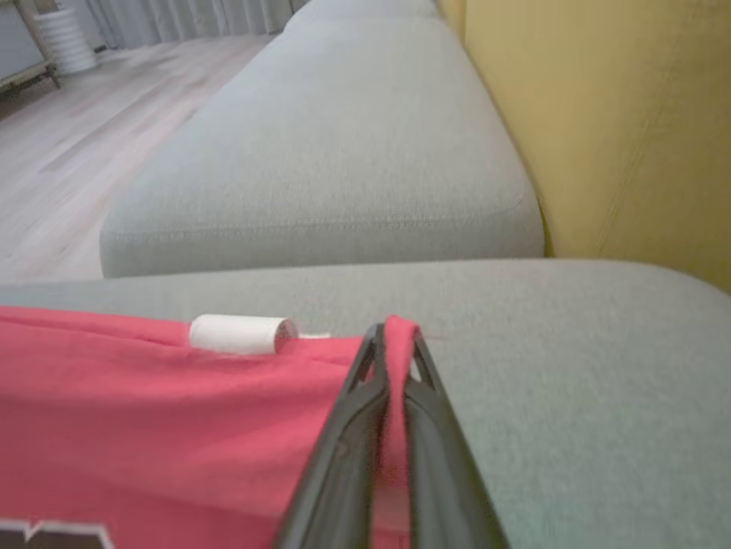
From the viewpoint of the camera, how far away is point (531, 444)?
0.177m

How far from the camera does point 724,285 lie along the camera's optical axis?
36.9 centimetres

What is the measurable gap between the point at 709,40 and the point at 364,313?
0.311m

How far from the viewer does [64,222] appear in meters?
1.171

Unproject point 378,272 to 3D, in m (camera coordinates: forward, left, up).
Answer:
(0.307, -0.010, 0.001)

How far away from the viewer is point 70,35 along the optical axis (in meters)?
2.501

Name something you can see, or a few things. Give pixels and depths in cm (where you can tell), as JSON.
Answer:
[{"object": "grey seat cushions", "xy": [327, 175], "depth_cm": 45.3}, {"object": "small white tag", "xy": [236, 334]}]

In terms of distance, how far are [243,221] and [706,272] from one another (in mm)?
496

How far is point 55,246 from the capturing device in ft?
3.520

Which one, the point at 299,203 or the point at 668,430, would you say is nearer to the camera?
the point at 668,430

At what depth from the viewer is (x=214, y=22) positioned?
3.064 metres

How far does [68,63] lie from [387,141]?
3084mm

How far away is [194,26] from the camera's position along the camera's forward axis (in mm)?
3088

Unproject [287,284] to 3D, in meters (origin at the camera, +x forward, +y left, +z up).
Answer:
(0.298, 0.061, -0.008)

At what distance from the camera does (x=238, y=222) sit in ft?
1.428

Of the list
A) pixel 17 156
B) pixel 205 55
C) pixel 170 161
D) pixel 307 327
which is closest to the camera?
pixel 307 327

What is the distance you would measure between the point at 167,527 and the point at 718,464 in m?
0.256

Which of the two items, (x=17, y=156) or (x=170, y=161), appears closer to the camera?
(x=170, y=161)
